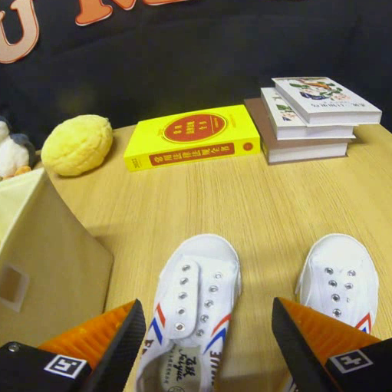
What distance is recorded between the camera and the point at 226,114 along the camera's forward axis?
0.542 meters

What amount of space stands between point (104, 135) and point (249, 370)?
20.74 inches

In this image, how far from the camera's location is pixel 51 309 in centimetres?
16.9

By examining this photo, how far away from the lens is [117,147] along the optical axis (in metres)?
0.590

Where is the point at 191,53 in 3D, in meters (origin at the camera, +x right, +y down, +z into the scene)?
(-0.017, -0.456, 0.595)

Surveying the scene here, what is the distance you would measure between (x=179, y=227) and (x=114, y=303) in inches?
5.67

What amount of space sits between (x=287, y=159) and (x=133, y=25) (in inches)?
23.33

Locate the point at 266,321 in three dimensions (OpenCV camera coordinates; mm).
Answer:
(68, 140, 211)

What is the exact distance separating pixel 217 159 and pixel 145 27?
0.502 metres

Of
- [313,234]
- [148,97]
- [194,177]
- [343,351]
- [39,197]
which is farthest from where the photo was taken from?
[148,97]

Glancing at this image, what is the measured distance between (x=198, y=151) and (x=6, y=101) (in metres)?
0.833

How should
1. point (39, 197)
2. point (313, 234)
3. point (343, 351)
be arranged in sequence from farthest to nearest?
point (313, 234), point (39, 197), point (343, 351)

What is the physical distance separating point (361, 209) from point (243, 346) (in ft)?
0.844

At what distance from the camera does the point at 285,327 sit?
0.106 meters

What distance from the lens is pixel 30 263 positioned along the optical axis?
6.34 inches

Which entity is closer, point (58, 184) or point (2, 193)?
point (2, 193)

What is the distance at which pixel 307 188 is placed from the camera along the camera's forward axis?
1.167 ft

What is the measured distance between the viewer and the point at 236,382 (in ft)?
0.522

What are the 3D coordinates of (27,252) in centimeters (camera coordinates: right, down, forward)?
(-13.2, 4.9, 16.0)

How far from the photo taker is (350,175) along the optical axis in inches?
14.08

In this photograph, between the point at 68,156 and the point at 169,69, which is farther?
the point at 169,69

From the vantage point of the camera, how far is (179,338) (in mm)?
170

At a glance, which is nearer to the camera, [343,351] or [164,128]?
[343,351]
